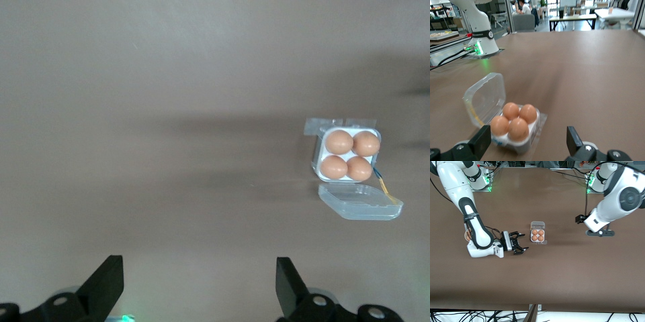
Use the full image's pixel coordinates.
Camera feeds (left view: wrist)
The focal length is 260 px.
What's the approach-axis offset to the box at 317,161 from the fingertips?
30.2 centimetres
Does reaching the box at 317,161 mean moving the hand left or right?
right
